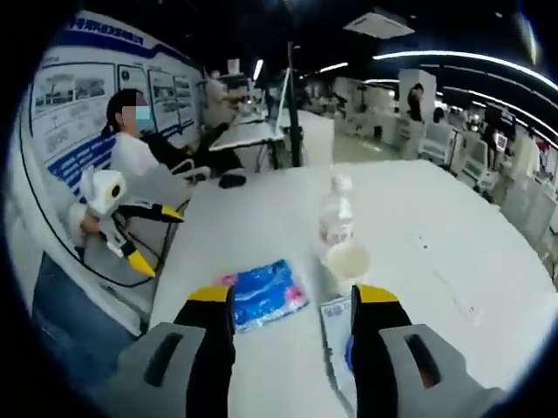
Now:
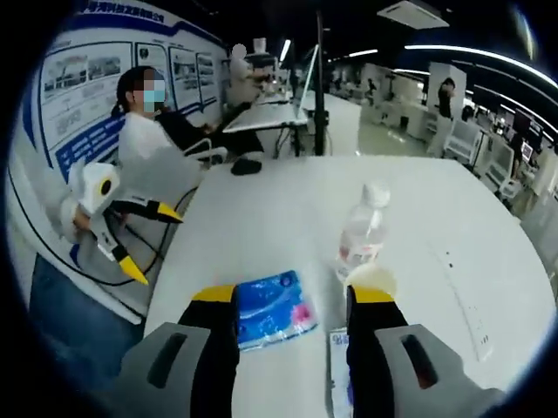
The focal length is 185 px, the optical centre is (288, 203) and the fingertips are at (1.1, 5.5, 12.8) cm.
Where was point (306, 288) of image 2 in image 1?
[296, 271]
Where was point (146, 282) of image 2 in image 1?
[153, 275]
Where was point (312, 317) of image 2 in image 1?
[304, 295]
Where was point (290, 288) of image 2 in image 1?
[282, 272]
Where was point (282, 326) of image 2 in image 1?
[278, 305]
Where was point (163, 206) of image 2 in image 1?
[166, 208]
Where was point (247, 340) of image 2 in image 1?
[248, 320]
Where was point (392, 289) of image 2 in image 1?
[368, 261]
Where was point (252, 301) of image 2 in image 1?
[250, 285]
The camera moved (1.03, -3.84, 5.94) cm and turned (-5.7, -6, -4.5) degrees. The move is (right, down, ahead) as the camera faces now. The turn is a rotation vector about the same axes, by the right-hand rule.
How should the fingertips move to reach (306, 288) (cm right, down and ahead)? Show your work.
Same point in image 1: (296, 271)
Lens distortion: too large to triangulate
Depth by eye: about 27.4 cm
Right of the camera: about 2.9 cm
Down from the camera: about 13.6 cm
From the fingertips = (right, down, depth) - fingertips = (2.9, 13.6, 27.4) - (1.1, 5.5, 12.8) = (1.8, 8.1, 14.6) cm
Between the fingers? no
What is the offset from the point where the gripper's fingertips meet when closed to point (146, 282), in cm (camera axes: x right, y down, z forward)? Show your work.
Same point in image 1: (153, 275)
Lens distortion: too large to triangulate
Depth by eye: about 18.6 cm
Right of the camera: about -20.0 cm
Down from the camera: about 11.2 cm
From the fingertips = (right, down, depth) - fingertips = (-20.0, 11.2, 18.6) - (1.1, 5.5, 12.8) = (-21.1, 5.7, 5.8) cm
Between the fingers? no
